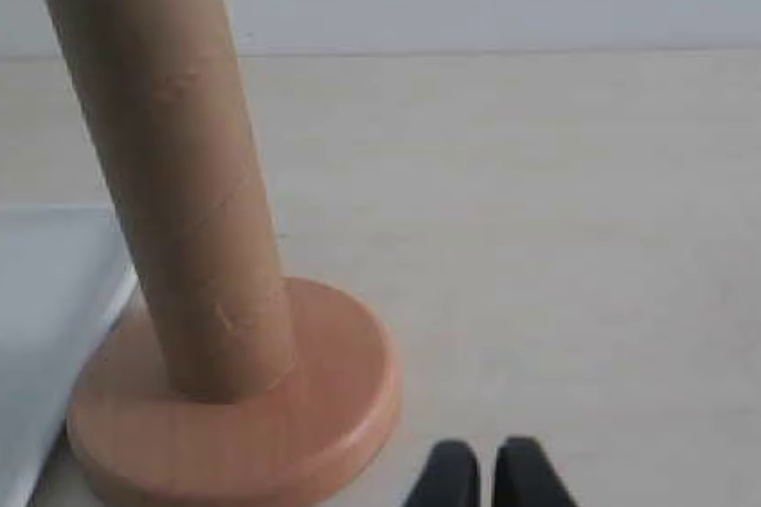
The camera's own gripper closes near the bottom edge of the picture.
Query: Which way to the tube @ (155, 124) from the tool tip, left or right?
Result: Left
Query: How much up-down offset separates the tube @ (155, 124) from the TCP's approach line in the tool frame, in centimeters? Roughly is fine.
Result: 2 cm up
